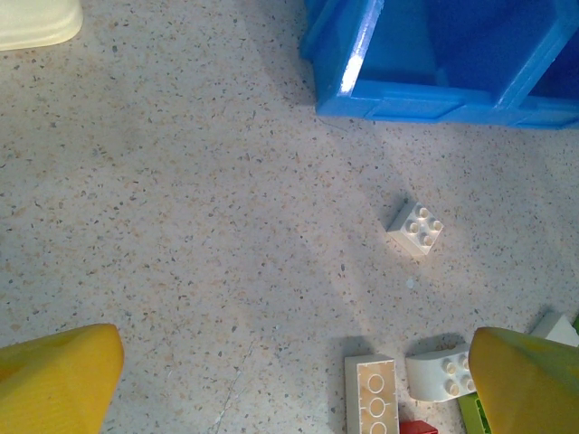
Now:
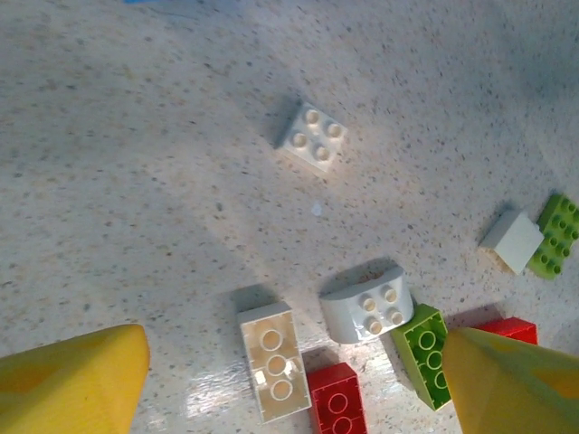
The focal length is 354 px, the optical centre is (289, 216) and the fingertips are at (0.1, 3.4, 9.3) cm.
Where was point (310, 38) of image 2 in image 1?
[418, 158]
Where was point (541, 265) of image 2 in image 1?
out of view
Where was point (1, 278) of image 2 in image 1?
[180, 291]
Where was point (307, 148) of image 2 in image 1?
[416, 234]
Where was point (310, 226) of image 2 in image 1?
[404, 296]
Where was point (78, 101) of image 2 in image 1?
[261, 171]
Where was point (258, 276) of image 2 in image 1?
[362, 329]
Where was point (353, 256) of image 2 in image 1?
[432, 327]
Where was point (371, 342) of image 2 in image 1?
[441, 406]
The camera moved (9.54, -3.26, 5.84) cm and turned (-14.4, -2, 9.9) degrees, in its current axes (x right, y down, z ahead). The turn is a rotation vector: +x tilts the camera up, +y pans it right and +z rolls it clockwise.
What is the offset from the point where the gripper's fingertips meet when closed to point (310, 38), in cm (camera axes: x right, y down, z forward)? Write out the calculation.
In image 1: (418, 158)
Lens distortion: small
Without the rotation = (418, 158) rotated by (14.4, 2, -9.9) degrees = (423, 34)
Parallax in x = 423 - 310 = 113 px
Pixels from centre = 423 - 289 = 134 px
Depth = (focal length * move right - pixels from centre * move ahead) / parallax = (354 * 9.54 - 134 * 5.84) / 113 = (3377.16 - 782.56) / 113 = 2594.6 / 113 = 23.0 cm
Right of the camera = (x - centre x) * depth / focal length = (310 - 289) * 23.0 / 354 = 1.4 cm
Down from the camera = (y - centre y) * depth / focal length = (38 - 216) * 23.0 / 354 = -11.6 cm
Offset = (right, down, depth) - fingertips = (1.4, -11.6, 23.0) - (0.1, 3.4, 9.3) = (1.3, -15.0, 13.7) cm
Would the fingertips close on that exact spot? no
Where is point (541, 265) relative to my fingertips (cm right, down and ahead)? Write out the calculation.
In image 1: out of view, so can't triangulate
Depth: about 27.5 cm
Right of the camera: about 19.9 cm
Down from the camera: about 3.9 cm
Offset = (right, down, depth) - fingertips = (19.9, 3.9, 27.5) - (0.1, 3.4, 9.3) = (19.8, 0.5, 18.2) cm
Would the fingertips close on that exact spot? no
